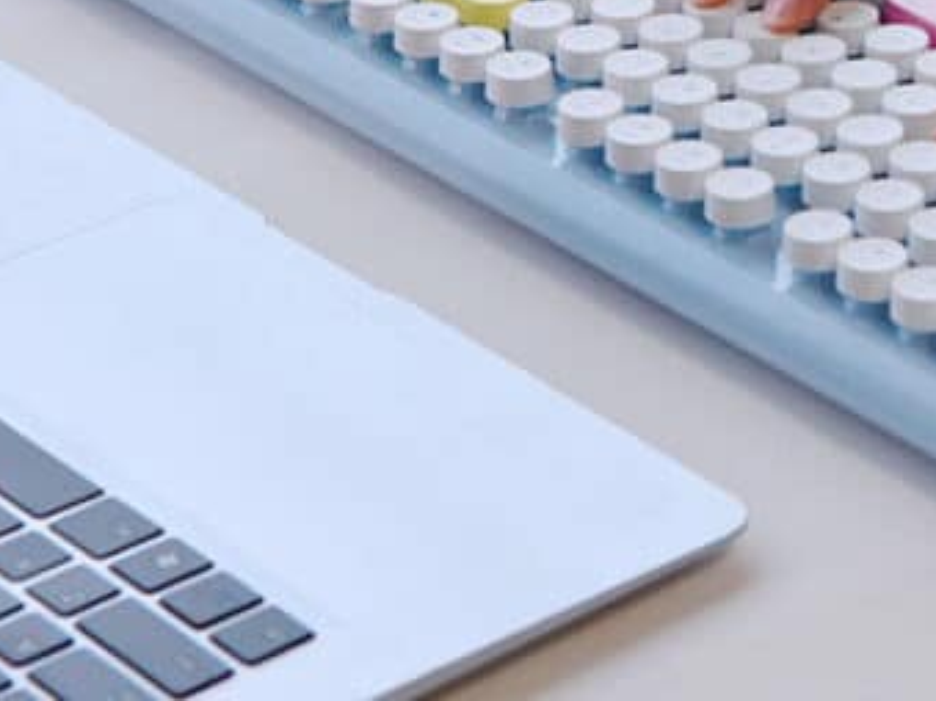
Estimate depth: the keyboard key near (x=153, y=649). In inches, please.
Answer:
39 inches
